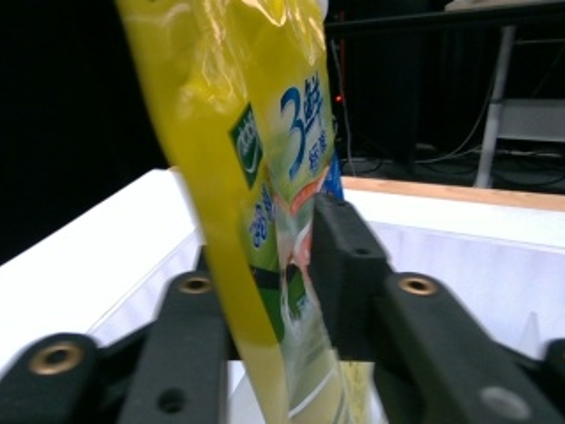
Operator: Could you estimate how far the pouch at (x=248, y=133) is from the camera? Use a full sentence. Not visible? Then just say null.
Robot: The depth of the pouch at (x=248, y=133) is 0.072 meters.
